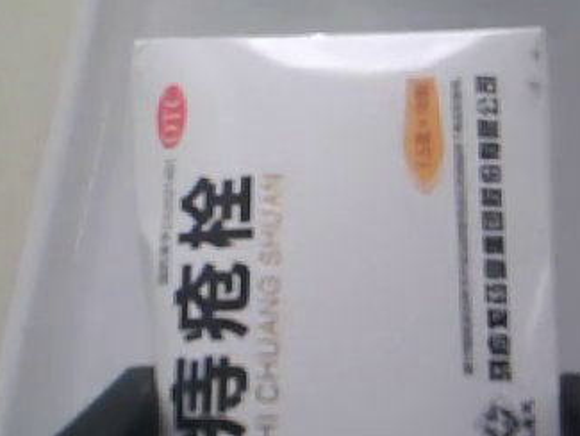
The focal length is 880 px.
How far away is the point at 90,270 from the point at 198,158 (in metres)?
0.158

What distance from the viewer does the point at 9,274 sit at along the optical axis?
268 mm

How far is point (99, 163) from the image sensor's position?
266 mm

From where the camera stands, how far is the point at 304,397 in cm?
10.4

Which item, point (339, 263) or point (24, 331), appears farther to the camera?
point (24, 331)

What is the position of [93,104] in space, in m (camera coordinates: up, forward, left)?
(0.034, 0.271, 0.059)

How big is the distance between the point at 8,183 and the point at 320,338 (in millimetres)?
193

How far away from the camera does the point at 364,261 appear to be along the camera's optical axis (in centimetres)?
10.5

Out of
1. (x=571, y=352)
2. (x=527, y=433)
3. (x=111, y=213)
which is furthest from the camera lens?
(x=111, y=213)

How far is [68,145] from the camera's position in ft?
0.886

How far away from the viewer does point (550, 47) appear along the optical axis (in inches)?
9.23

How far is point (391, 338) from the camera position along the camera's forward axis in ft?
0.340

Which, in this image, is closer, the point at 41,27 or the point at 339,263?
the point at 339,263

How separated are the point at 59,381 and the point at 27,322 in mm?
22

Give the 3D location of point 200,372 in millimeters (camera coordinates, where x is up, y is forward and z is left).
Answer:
(-18, 106, 10)

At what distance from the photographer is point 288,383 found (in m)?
0.104

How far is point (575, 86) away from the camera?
0.230 m

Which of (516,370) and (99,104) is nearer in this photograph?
(516,370)

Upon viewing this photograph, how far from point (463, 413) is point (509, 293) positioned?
0.015 m

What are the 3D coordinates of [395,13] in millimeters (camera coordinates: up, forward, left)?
(59, 249, -30)

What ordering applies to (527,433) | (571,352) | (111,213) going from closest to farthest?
(527,433) → (571,352) → (111,213)

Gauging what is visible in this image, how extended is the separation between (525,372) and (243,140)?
0.144 ft

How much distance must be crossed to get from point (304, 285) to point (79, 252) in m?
0.167
